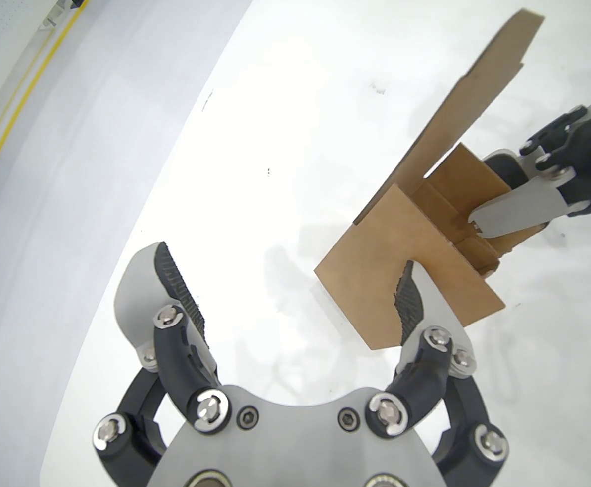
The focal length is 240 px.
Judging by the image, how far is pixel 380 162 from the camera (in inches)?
10.28

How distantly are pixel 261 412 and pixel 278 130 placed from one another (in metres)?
0.298

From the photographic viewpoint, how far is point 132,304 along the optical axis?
0.254 feet

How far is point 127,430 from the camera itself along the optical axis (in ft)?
0.207

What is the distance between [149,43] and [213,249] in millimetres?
1836

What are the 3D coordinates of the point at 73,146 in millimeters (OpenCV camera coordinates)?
(-1313, -576, 1349)

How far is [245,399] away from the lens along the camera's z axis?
6.1cm

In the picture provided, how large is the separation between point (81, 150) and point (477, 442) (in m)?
1.905

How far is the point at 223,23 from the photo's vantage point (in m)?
1.311

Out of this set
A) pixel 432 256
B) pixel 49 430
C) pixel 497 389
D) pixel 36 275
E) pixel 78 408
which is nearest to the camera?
pixel 432 256

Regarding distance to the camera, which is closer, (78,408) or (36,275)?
(78,408)

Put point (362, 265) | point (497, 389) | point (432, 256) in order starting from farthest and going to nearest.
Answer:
point (497, 389)
point (362, 265)
point (432, 256)

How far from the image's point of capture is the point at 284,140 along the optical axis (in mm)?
290

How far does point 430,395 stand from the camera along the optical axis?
0.065 meters

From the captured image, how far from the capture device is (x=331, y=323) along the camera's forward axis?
0.782ft

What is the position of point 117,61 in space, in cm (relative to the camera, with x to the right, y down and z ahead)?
(-110.8, -113.5, 142.4)

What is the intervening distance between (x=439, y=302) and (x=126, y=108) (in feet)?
5.839

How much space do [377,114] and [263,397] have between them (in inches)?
13.10

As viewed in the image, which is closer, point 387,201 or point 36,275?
point 387,201

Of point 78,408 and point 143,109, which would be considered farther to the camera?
point 143,109

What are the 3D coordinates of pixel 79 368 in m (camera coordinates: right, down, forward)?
(-0.286, 0.165, 0.288)

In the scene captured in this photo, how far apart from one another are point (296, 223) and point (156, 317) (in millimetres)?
203

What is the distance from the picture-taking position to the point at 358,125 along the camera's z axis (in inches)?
10.81
